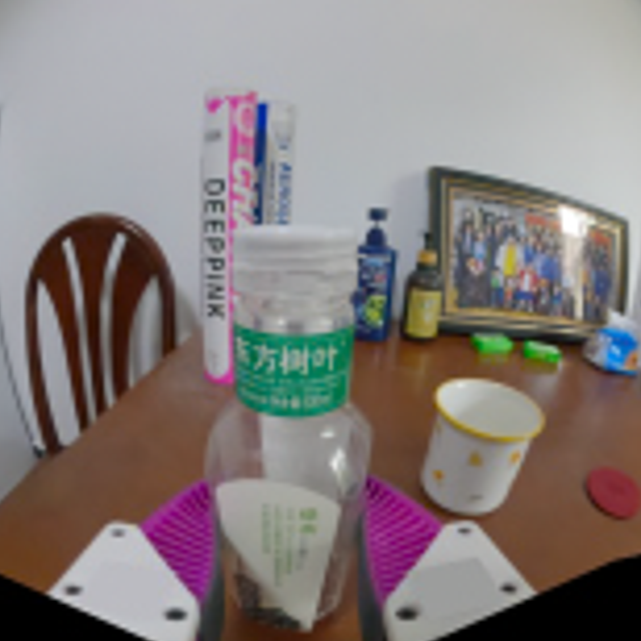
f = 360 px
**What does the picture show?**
A gripper's view of a clear bottle between its magenta fingers, with a wooden table holding a mug, pump bottles and a framed photo behind it.

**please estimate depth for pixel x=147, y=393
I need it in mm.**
419

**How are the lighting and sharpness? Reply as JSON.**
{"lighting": "soft and fairly even", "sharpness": "slightly blurry"}

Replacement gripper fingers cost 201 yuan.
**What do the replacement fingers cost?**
201 yuan

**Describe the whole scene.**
A gripper with magenta ribbed fingers is around a clear bottle with a white cap and a green label, above a brown wooden table. A white mug with a yellow rim, a red disc, pump bottles, tall tubes and a framed group photo are also on the table. A dark wooden chair stands to the left against a plain pale wall.

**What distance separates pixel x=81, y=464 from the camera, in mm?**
273

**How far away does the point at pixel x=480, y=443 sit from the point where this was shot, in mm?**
235

